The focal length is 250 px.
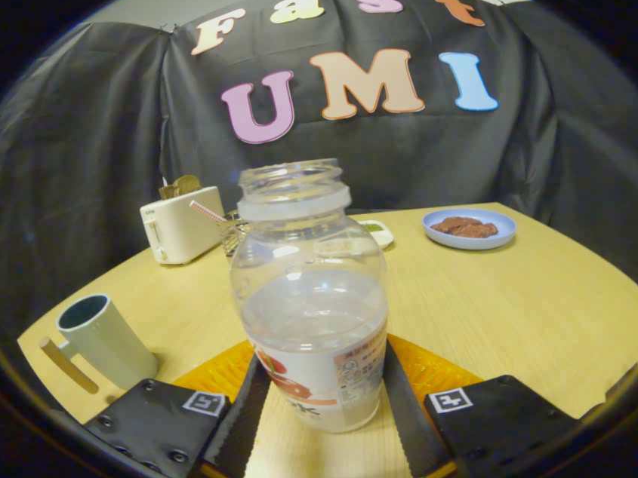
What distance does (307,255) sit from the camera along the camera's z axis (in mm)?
84

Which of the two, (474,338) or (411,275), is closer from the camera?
(474,338)

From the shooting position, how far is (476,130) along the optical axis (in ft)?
1.94

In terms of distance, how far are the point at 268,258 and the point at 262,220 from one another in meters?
0.01

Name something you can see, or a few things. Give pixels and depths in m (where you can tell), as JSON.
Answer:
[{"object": "cup", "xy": [102, 341]}, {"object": "bottle", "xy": [309, 299], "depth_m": 0.082}, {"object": "table", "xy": [522, 307], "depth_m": 0.194}, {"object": "orange coaster", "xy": [430, 371], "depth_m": 0.089}]

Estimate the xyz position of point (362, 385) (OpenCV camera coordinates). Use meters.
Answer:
(0.020, 0.078, 0.095)

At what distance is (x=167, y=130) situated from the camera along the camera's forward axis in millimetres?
905

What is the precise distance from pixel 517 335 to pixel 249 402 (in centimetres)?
23.6

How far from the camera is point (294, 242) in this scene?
0.09 metres

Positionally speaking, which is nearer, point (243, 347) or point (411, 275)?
point (243, 347)

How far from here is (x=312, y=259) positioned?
0.275 ft

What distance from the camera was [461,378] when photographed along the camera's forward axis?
3.07 inches

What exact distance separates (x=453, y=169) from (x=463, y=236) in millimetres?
413

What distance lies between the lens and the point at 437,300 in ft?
0.83

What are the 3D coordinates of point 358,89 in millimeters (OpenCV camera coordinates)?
(120, -558, 656)

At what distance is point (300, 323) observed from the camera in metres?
0.08

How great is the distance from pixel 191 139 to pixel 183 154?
0.09m

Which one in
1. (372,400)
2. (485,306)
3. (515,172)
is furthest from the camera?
(515,172)
